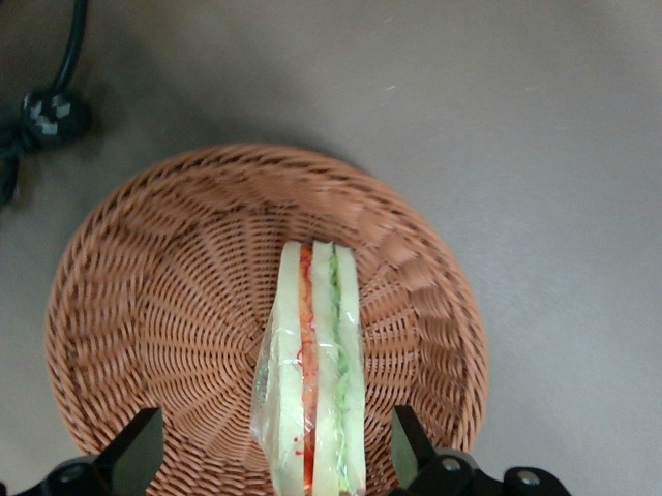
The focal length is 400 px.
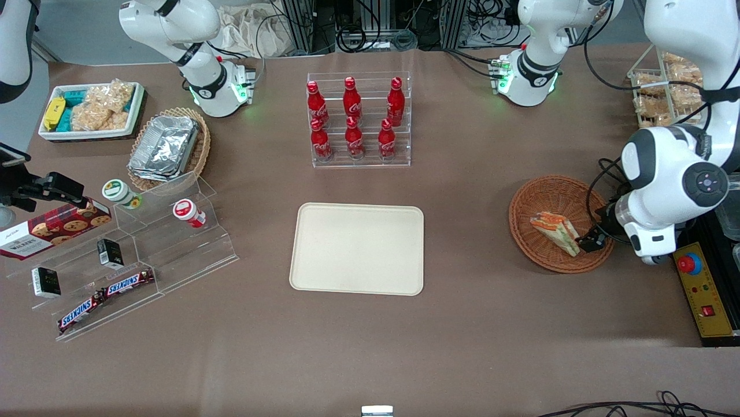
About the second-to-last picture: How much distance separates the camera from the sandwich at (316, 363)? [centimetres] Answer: It's 22 centimeters away.
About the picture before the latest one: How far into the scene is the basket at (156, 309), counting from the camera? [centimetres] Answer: Its depth is about 30 centimeters.
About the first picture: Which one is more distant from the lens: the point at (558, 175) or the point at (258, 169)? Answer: The point at (558, 175), by depth.
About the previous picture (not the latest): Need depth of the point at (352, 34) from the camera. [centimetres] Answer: About 26 centimeters from the camera.
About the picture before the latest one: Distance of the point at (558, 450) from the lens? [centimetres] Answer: The point at (558, 450) sits about 31 centimeters away.
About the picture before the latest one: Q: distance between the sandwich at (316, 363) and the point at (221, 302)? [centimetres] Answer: That's roughly 11 centimeters.
